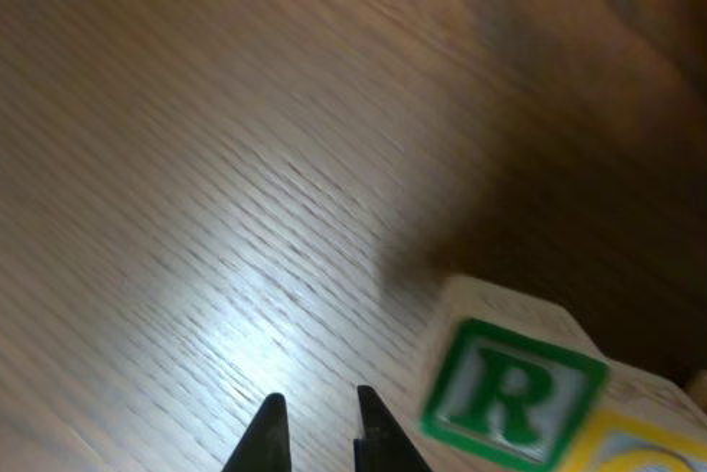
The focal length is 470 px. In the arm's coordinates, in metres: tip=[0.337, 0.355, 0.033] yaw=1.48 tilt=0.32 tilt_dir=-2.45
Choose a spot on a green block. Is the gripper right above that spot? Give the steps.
Green block: pixel (511, 397)
Where the gripper would land: (339, 352)
Offset right in the image ≈ 0.038 m
Offset up in the image ≈ 0.011 m, ignoring height (the point only appears below the landing spot because of the viewpoint)
Image right, in the arm's axes = (cos(yaw), sin(yaw)) = (cos(1.48), sin(1.48)) = (0.091, 0.996)
Image up, in the arm's axes = (-sin(yaw), cos(yaw)) = (-0.996, 0.091)
Move = offset right × image right + offset up × image up = 0.038 × (0.091, 0.996) + 0.011 × (-0.996, 0.091) = (-0.007, 0.039) m
Target = tip + move = (0.337, 0.355) + (-0.007, 0.039) = (0.330, 0.394) m
Distance to move = √((-0.007)² + 0.039²) = 0.040 m
Lined up (within 0.02 m)? 0.040 ≥ 0.02, so no
